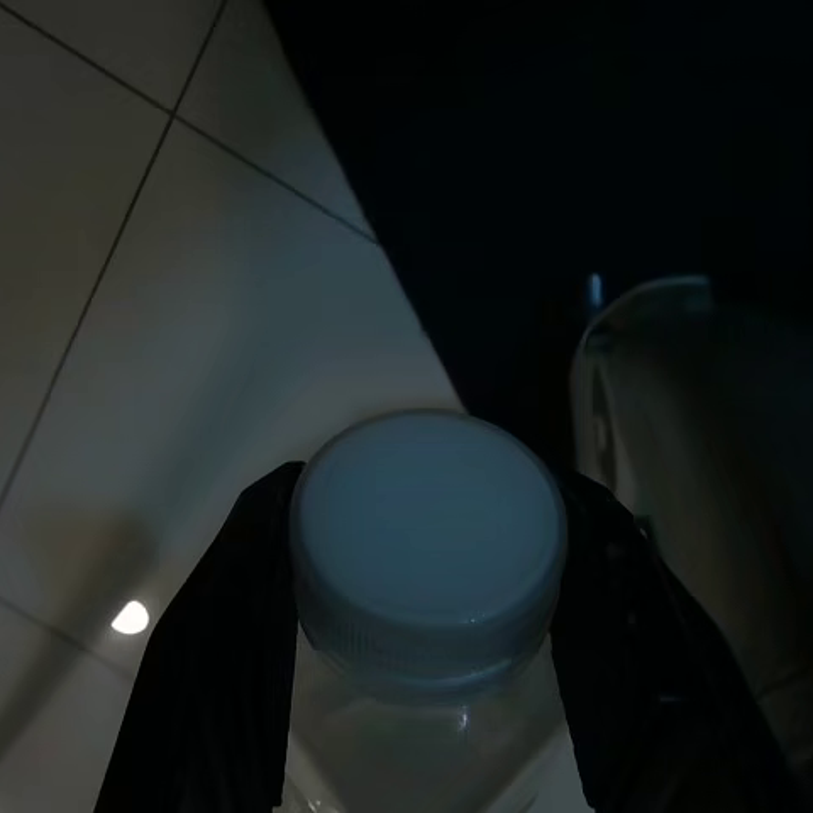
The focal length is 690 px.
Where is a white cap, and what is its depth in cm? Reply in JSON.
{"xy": [427, 541], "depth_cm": 8.3}
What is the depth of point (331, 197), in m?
0.622
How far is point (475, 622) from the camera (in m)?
0.077
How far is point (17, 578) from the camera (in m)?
0.837
